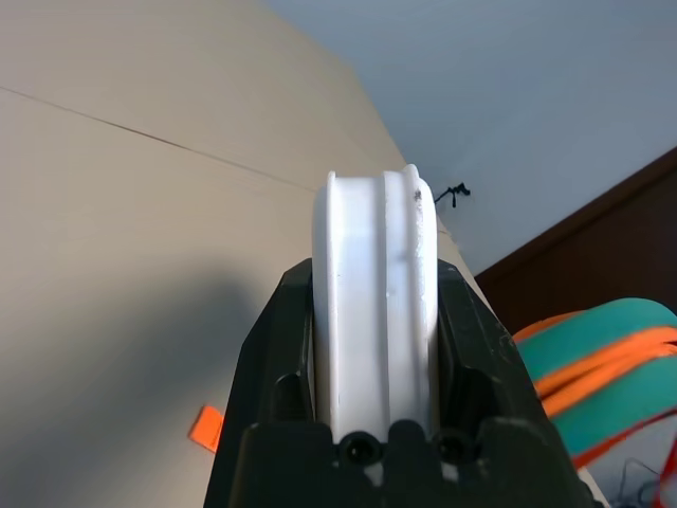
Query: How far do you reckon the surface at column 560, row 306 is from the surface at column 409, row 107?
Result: Around 127.6 cm.
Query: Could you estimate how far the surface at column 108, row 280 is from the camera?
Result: That's 27.9 cm.
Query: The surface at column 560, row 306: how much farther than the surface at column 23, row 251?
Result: Estimated 189.2 cm.
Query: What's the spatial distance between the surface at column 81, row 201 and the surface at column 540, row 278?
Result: Around 229.7 cm.
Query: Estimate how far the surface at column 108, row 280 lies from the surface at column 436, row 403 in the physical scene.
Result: roughly 25.4 cm
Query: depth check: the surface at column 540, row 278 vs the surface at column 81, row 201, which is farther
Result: My answer is the surface at column 540, row 278.
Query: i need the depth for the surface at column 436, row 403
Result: The surface at column 436, row 403 sits about 10.1 cm away.
